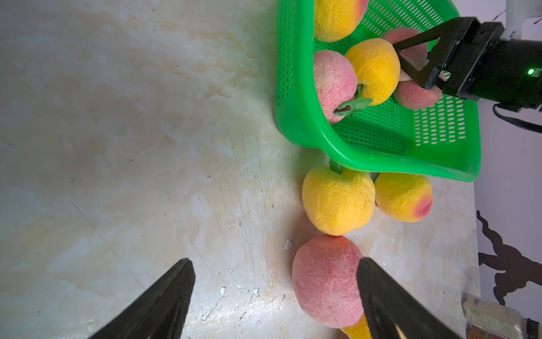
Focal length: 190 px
Looking at the image, does the pink-blushed toy peach located at [326, 260] sit to the right of the end effector?
Yes

Does the green basket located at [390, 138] sit on the left-hand side of the gripper in this picture?
No

Along the gripper's forward direction, how far do the fingertips have left to the pink-blushed toy peach located at [326, 260]?
About 2.2 inches

Compared with the jaws, is the wrinkled yellow-orange peach located at [337, 197] on the left or the right?
Right

